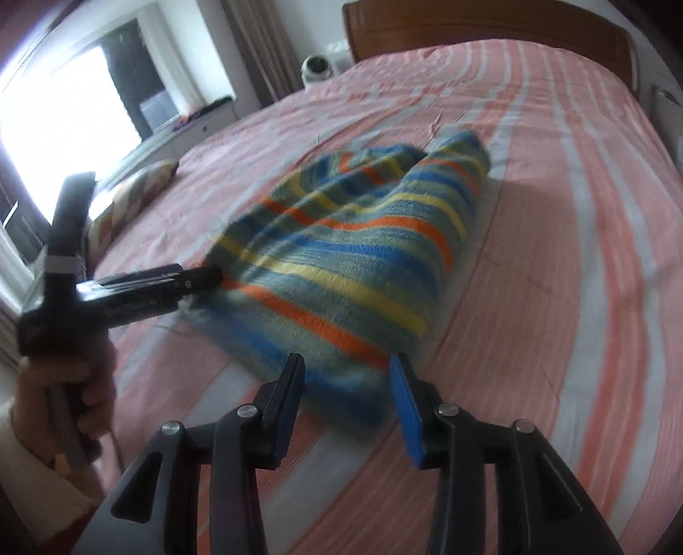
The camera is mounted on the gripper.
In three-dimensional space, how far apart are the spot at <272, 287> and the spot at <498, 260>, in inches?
5.8 inches
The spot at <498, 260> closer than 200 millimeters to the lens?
yes
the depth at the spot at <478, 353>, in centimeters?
12.0 centimeters
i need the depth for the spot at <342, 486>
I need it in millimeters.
93 millimeters
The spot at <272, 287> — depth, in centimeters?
15.8 centimeters
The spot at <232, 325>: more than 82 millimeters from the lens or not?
yes
